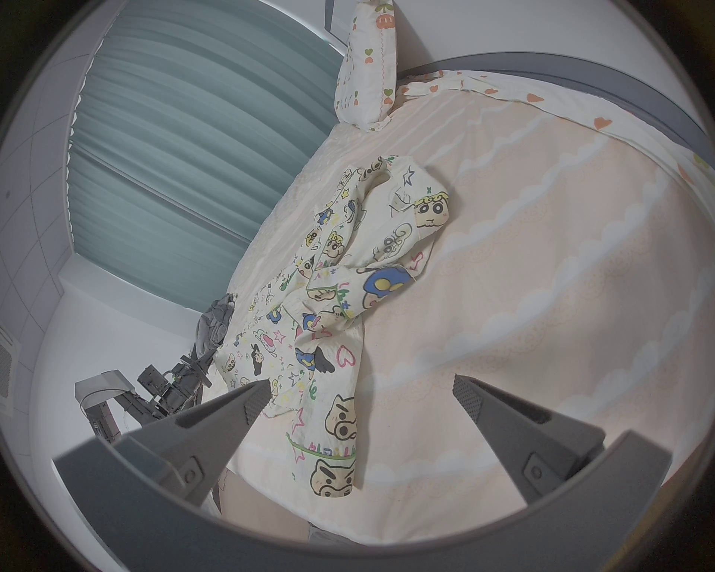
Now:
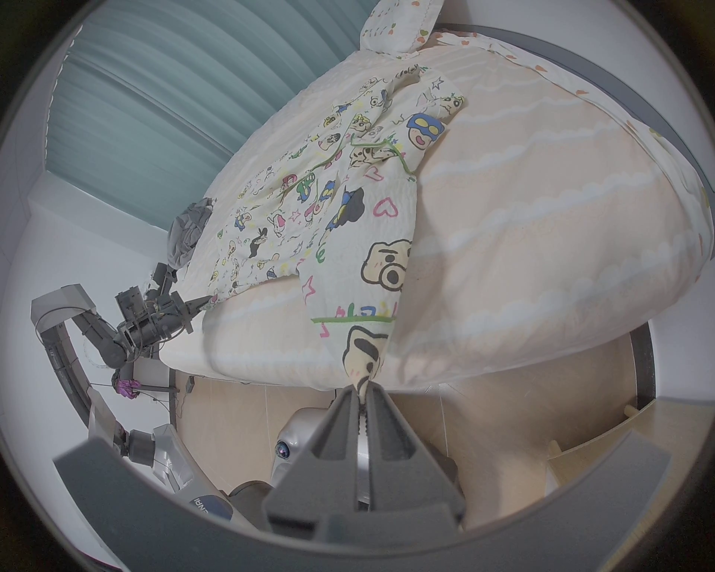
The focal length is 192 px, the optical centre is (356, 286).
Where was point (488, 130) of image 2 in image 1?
[492, 256]
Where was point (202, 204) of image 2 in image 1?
[224, 301]
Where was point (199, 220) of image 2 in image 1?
[223, 318]
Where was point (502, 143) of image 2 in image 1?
[516, 284]
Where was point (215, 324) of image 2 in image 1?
[241, 447]
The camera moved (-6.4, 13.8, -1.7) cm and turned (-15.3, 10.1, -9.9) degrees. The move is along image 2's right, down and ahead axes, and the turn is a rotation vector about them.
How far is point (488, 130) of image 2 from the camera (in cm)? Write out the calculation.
Match in image 1: (492, 256)
Lens distortion: too large to triangulate
Depth by eye ~ 15.7 cm
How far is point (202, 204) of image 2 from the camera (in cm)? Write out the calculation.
Match in image 1: (224, 301)
Lens distortion: too large to triangulate
Depth by eye ~ 77.1 cm
